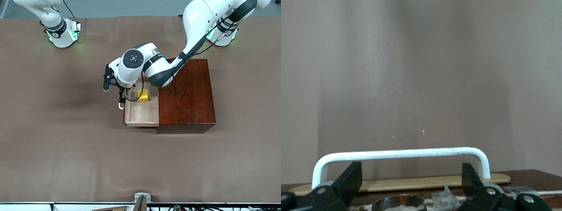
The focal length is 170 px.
Estimate the camera's range to the handle at pixel column 400, row 154. In millimetres, please. -> 172
Quick check: how far is the handle at pixel column 400, row 154 from point column 333, row 61 (millimetres)? -> 240
How far into the scene is point column 380, row 106, counting from the camera (millimetres)? -> 311
Work out how far point column 455, row 31 is from the camera's viewpoint. In millimetres, please. -> 335
Looking at this photo, what's the depth of point column 437, row 38 (millimetres)? -> 331
Depth estimate for point column 431, row 164, please. In millimetres, please. -> 308
how far apart point column 473, row 144 and point column 431, row 164
In millimetres, please. -> 87
Find the distance between point column 333, row 61 and the camera. In millimetres, please. -> 313
